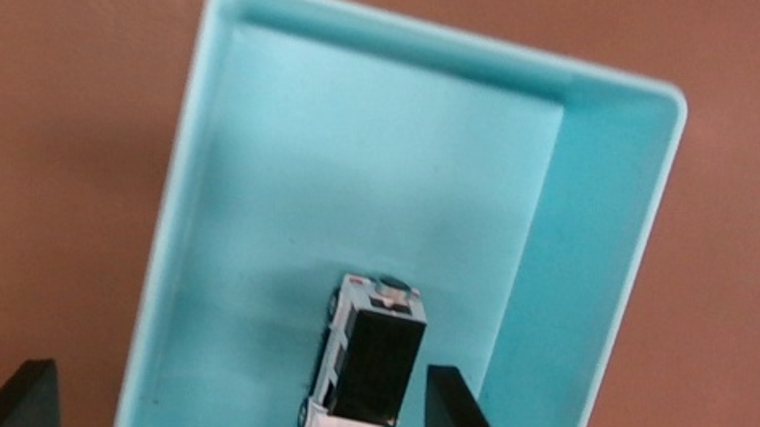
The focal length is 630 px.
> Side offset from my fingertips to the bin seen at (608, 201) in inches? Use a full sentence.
The left-right offset of the bin seen at (608, 201) with respect to the end effector is 7.4 in right.
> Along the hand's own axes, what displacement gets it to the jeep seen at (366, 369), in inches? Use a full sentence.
The hand-frame displacement from the fingertips to the jeep seen at (366, 369) is 2.3 in right, 3.5 in down and 7.5 in forward.
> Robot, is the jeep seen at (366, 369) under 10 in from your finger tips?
yes
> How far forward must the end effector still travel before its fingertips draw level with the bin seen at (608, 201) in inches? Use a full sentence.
Moving straight along its axis, the tool tip reaches the level of the bin seen at (608, 201) after 7.1 in.
